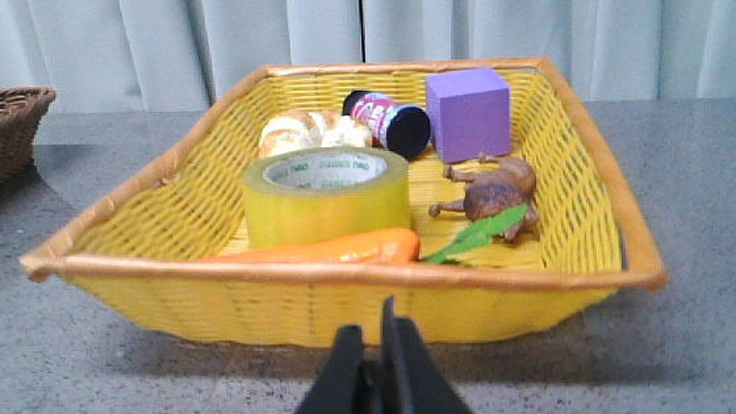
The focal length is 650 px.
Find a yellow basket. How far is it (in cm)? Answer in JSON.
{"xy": [111, 237], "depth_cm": 34.9}
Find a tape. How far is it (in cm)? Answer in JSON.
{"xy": [309, 196], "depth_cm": 37.5}
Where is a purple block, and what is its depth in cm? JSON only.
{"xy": [467, 108], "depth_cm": 52.9}
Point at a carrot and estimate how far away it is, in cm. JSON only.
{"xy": [388, 243], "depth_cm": 34.0}
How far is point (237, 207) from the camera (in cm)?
47.8
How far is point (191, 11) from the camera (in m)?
0.776
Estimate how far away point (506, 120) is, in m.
0.538
